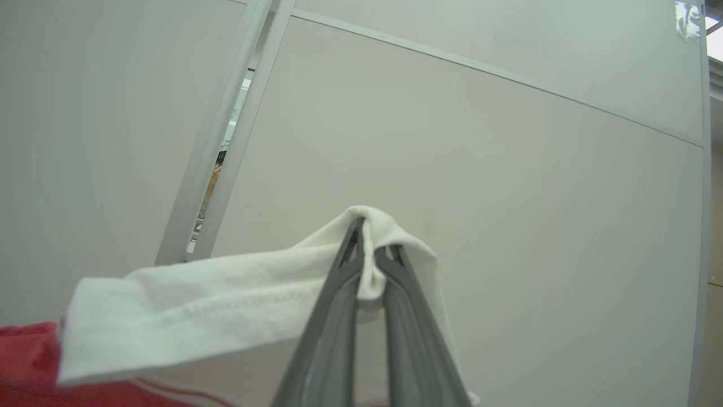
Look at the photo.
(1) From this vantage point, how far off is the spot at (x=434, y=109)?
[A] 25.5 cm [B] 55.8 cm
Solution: B
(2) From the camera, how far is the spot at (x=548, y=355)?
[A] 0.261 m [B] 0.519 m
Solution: B
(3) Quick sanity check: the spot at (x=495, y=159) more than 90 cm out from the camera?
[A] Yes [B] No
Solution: B
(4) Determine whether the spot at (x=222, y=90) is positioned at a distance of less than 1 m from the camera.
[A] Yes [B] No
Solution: A
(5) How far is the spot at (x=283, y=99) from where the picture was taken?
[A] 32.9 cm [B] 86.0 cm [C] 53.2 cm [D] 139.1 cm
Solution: C
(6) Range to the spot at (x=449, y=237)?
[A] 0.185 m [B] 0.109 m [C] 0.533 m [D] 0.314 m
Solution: C
